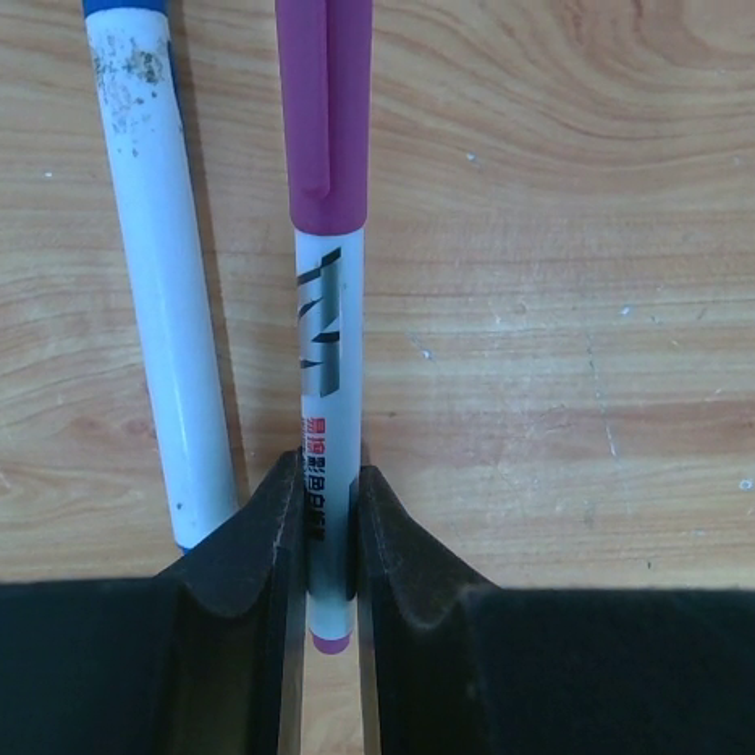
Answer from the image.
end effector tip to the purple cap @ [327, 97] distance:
8.4 centimeters
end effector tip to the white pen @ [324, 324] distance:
5.2 centimeters
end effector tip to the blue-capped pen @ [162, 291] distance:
5.7 centimeters
